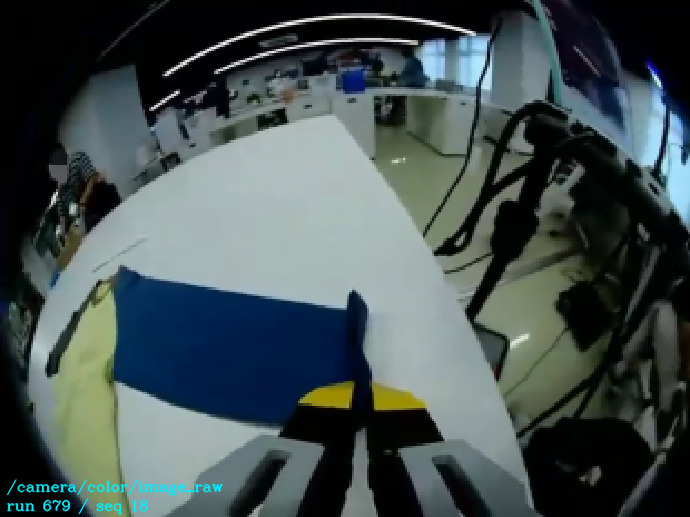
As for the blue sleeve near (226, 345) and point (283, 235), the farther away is point (283, 235).
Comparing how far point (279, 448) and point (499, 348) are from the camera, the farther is point (499, 348).
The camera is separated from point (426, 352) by 14.6 cm.
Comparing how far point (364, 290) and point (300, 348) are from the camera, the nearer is point (300, 348).
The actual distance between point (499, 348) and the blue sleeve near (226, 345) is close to 88.5 cm.
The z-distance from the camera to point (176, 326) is 14.8 cm.
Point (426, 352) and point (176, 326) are 20.2 cm apart.
